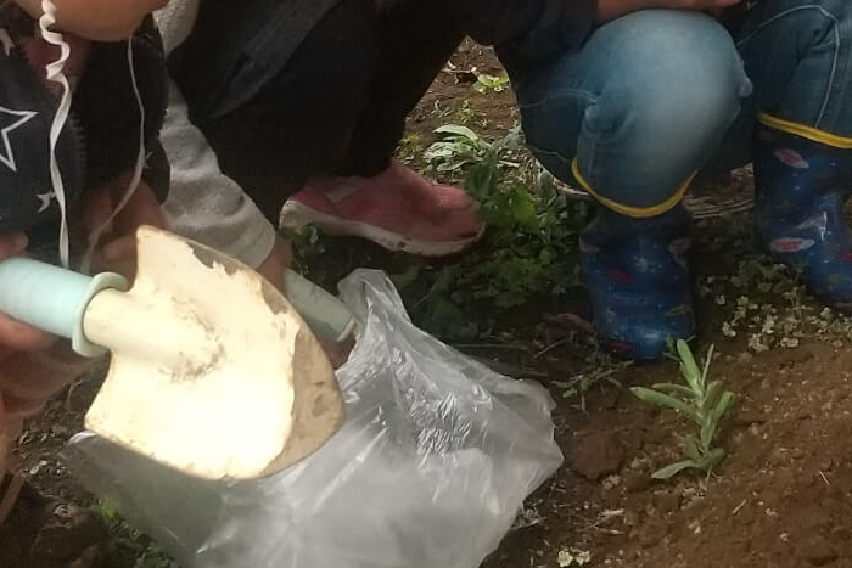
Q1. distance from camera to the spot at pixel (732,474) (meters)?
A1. 1.235 m

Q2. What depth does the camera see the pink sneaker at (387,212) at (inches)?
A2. 59.8 in

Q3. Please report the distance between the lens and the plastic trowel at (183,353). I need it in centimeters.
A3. 86.2 cm

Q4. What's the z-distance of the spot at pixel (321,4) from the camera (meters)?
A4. 1.301 m

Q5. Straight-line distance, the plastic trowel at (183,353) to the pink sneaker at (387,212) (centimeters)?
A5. 65.8 cm

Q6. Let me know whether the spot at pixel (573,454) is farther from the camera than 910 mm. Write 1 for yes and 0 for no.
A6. 1

